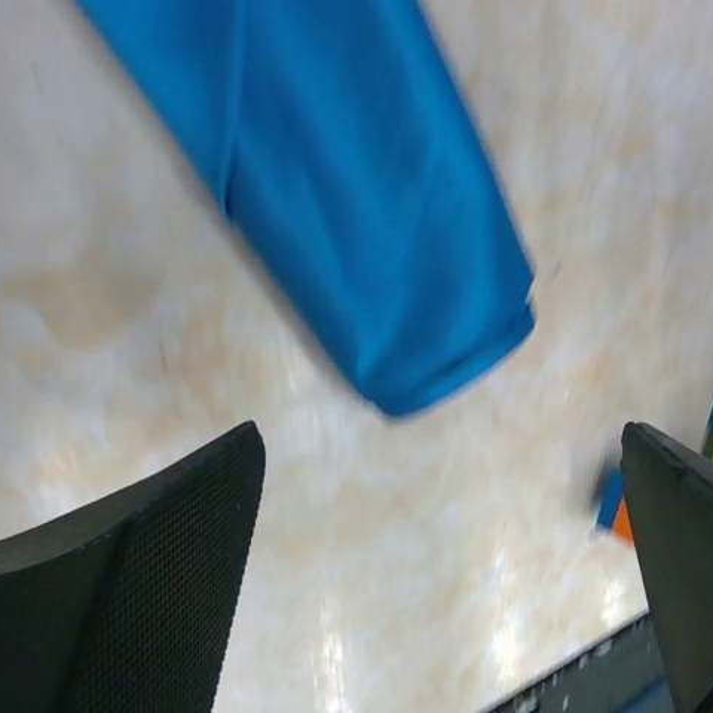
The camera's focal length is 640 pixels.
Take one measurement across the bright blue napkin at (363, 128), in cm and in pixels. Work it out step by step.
Actual size ≈ 8.6 cm
Opposite edges: (232, 221), (446, 71)
Size in pixels = √((446 − 232)² + (221 − 71)²) = 261 px
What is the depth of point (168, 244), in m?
0.193
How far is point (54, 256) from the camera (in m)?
0.176
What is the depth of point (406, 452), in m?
0.266
